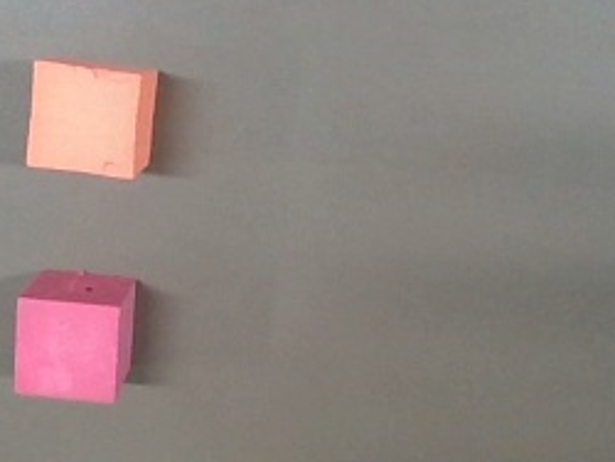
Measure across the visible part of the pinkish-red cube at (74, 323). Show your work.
Real size ≈ 7.7 cm
Edges: (70, 400), (78, 272)
Size in the image = √((78 − 70)² + (400 − 272)²) = 128 px
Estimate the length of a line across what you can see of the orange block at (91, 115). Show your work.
Real size ≈ 5.9 cm
Edges: (86, 173), (97, 68)
Size in the image = √((97 − 86)² + (173 − 68)²) = 106 px
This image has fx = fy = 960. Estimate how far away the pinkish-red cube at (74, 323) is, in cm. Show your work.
Distance from the camera = focal length × real size ÷ size in the image = 960 × 7.7 ÷ 128 = 57.8 cm
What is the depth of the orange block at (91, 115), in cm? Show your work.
Distance from the camera = focal length × real size ÷ size in the image = 960 × 5.9 ÷ 106 = 53.4 cm
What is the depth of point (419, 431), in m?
0.611
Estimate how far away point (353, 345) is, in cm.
60.4
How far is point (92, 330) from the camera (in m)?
0.549
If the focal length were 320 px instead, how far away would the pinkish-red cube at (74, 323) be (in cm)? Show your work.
Distance from the camera = focal length × real size ÷ size in the image = 320 × 7.7 ÷ 128 = 19.2 cm
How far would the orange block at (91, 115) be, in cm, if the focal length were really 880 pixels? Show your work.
Distance from the camera = focal length × real size ÷ size in the image = 880 × 5.9 ÷ 106 = 49.0 cm
